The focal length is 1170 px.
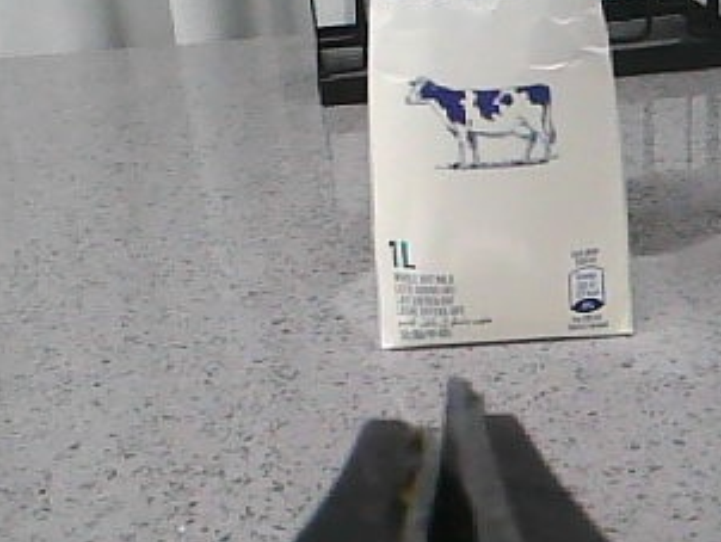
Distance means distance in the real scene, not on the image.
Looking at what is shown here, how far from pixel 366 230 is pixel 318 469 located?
159 mm

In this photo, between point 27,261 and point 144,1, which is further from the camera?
point 144,1

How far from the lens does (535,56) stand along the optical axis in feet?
0.972

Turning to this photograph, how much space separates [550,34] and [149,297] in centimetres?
17.6

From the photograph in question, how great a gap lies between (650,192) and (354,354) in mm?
160

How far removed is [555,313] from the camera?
336 millimetres

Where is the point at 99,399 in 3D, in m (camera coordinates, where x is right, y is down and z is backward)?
(-0.074, 0.036, -0.341)

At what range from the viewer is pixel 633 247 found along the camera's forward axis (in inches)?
15.73

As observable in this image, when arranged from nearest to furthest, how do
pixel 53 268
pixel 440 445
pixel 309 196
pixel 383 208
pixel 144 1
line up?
pixel 440 445
pixel 383 208
pixel 53 268
pixel 309 196
pixel 144 1

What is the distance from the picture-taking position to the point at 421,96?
0.305 m

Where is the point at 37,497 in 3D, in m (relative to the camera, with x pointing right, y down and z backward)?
(-0.079, 0.056, -0.298)

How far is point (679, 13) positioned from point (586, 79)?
43.0cm

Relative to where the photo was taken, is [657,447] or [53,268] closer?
[657,447]

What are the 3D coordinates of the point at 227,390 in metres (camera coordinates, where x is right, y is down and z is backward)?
(-0.037, 0.034, -0.337)

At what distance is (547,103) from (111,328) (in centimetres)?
16.4

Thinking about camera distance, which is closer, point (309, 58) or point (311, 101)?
point (311, 101)

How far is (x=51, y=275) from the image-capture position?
0.429 meters

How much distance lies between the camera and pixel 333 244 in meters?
0.431

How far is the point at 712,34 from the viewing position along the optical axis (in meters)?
0.631

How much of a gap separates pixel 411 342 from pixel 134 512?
96mm

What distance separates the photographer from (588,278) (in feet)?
1.084

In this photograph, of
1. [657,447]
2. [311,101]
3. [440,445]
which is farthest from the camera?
[311,101]

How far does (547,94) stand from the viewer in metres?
0.302
